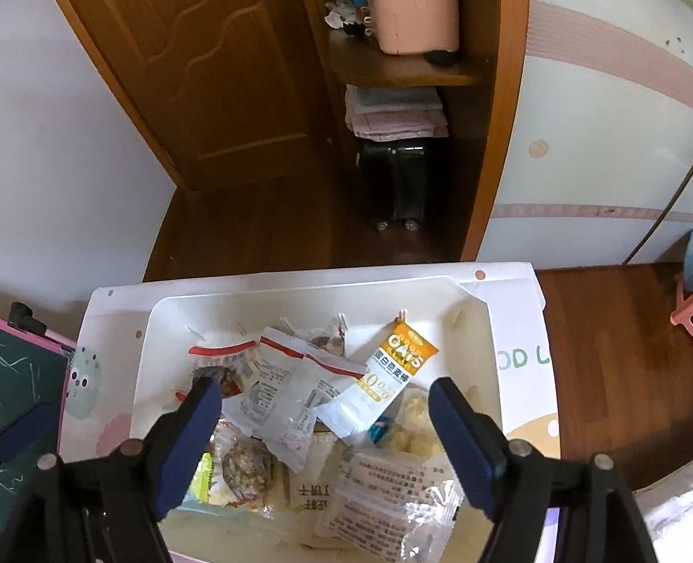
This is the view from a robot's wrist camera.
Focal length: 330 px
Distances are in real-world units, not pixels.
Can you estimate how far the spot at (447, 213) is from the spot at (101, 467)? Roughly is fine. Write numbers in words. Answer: forty-two inches
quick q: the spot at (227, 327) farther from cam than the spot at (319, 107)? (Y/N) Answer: N
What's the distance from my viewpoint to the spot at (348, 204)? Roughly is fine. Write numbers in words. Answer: fifty-two inches
